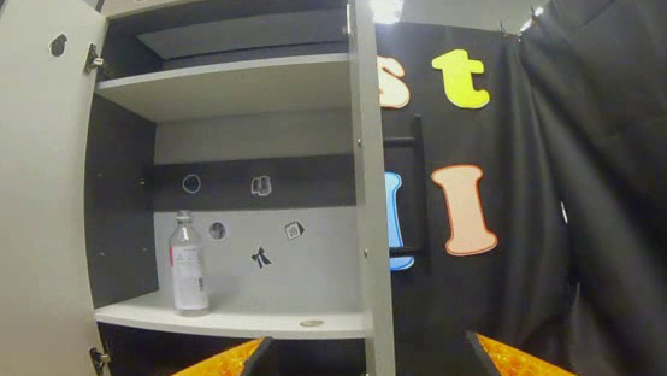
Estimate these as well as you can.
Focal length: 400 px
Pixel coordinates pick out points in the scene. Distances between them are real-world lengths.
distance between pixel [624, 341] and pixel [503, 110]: 96.1 cm
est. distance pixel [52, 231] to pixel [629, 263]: 127.9 cm
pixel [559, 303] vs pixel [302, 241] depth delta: 17.0 cm
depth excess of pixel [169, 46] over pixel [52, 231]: 29.7 cm
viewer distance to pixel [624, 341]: 75.8 cm
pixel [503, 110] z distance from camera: 125.1 cm
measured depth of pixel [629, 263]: 79.3 cm
